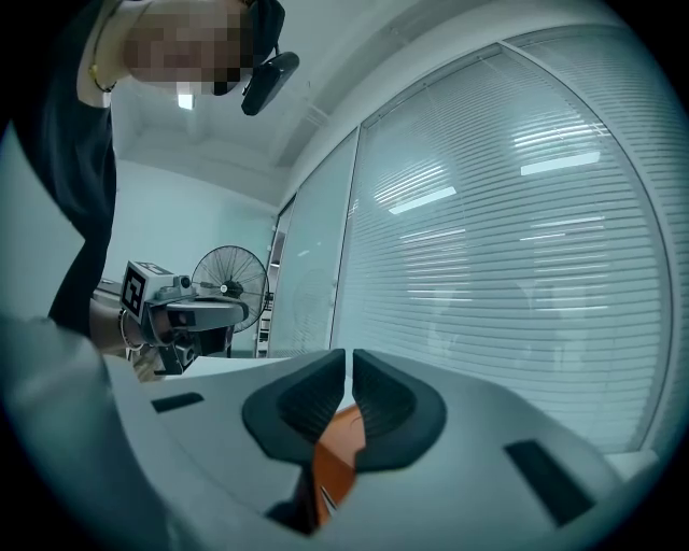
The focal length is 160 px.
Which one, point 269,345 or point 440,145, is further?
point 269,345

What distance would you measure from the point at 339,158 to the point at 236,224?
1.81m

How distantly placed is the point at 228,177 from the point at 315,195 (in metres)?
1.89

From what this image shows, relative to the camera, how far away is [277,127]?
1760 mm

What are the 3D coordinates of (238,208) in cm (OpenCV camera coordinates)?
(-160.2, -94.2, 202.3)

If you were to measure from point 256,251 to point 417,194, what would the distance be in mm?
2273

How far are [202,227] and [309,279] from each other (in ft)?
6.46

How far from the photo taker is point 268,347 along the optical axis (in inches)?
56.66

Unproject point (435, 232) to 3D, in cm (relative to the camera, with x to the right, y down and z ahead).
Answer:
(27.0, -12.3, 46.0)

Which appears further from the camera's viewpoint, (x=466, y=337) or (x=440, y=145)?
(x=440, y=145)

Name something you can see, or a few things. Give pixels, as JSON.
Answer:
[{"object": "orange container", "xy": [332, 457]}, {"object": "floor fan", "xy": [228, 279]}]

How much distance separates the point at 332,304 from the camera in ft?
2.54

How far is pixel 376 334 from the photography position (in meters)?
0.57

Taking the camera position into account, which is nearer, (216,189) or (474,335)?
(474,335)

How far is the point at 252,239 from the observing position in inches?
84.12

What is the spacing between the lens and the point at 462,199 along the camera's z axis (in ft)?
1.31

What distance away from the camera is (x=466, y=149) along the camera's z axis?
38.7cm

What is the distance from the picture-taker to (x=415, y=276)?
19.43 inches
